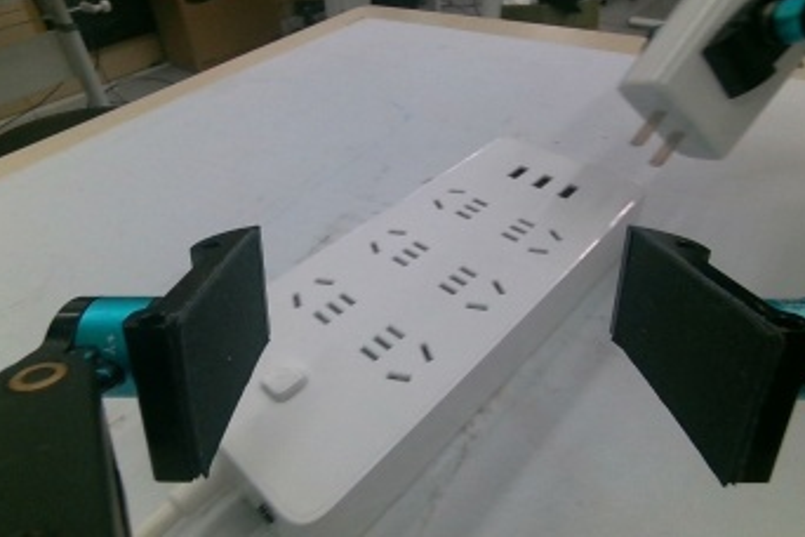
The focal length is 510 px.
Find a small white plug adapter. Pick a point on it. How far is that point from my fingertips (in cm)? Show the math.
Where the fingertips would meet: pixel (439, 288), depth ≈ 11.4 cm
Small white plug adapter: pixel (672, 85), depth ≈ 18.4 cm
Ahead = object depth - fingertip depth = 18.4 - 11.4 = 7.0 cm
Right of the fingertips ≈ 9.0 cm
Down from the fingertips ≈ -6.8 cm
Total distance = √(ahead² + right² + down²) = √(7.0² + 9.0² + (-6.8)²) = 13.3 cm
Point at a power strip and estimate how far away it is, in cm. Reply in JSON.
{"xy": [415, 312], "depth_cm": 18.9}
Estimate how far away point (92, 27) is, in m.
2.153
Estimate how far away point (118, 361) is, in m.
0.077
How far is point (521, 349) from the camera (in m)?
0.196
